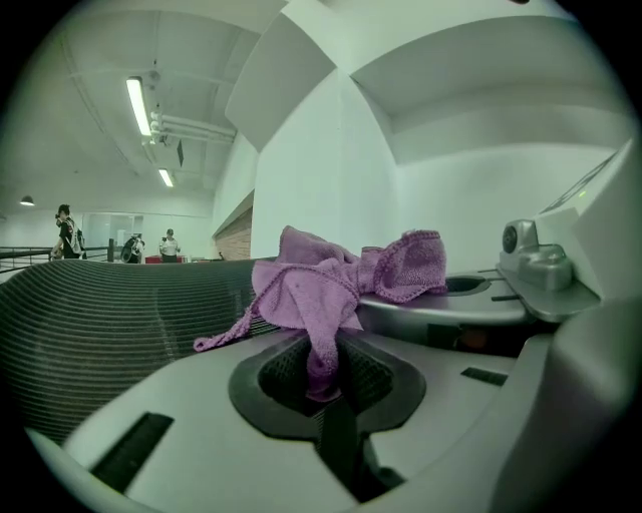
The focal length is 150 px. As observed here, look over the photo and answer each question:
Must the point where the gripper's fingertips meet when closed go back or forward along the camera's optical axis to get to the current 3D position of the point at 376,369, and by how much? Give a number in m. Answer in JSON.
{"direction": "back", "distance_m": 0.051}

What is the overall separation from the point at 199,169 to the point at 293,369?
4.36 m

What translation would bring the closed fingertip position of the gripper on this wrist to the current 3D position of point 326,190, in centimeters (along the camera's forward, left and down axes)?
(10.3, 0.1, -15.1)

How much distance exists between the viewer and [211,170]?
9.044 ft

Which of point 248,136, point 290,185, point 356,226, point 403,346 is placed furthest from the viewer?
point 248,136

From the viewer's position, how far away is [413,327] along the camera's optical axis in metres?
0.07

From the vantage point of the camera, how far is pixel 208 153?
7.282 ft

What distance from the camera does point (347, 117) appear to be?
18.9 cm

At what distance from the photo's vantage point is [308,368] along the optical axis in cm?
8.5

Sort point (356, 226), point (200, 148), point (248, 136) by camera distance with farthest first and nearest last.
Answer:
point (200, 148), point (248, 136), point (356, 226)

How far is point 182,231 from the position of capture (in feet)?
9.98

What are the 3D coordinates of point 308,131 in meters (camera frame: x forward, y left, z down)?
(0.251, 0.027, -0.252)

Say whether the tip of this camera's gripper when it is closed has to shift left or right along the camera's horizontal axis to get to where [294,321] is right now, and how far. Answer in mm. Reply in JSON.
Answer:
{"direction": "left", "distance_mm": 26}

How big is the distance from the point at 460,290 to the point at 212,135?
116.30 inches

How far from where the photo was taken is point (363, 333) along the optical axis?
0.09m

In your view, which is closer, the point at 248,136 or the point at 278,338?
the point at 278,338

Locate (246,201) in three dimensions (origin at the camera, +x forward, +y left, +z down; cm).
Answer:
(93.5, 51.6, -37.6)

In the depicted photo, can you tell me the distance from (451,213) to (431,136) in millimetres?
184

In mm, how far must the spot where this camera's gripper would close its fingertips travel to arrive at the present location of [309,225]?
173

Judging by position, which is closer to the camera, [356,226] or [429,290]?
[429,290]

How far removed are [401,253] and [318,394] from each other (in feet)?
0.36

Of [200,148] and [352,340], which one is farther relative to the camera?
[200,148]

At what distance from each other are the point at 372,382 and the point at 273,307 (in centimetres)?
7.5

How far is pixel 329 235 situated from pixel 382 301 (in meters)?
0.14

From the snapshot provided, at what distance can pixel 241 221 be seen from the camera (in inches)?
56.07

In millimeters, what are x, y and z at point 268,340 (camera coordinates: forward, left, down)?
(76, 30, 47)

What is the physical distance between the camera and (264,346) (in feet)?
0.23
